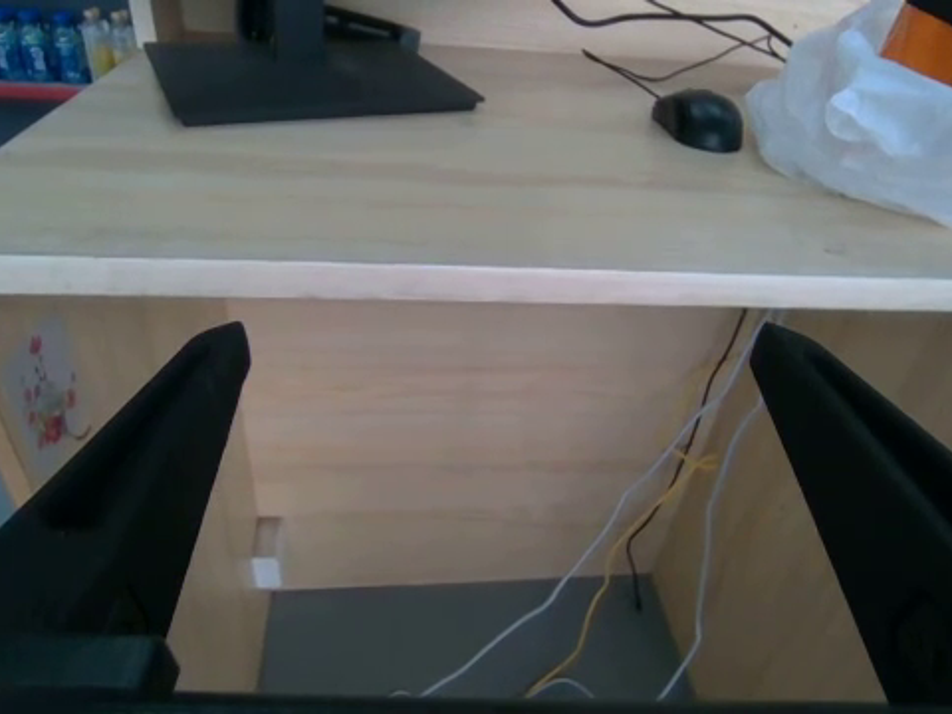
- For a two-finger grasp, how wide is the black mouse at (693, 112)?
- Just about 6.6 centimetres.
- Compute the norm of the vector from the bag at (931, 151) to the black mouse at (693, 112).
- ~17.2 centimetres
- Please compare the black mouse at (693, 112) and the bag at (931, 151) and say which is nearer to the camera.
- It looks like the bag is nearer.
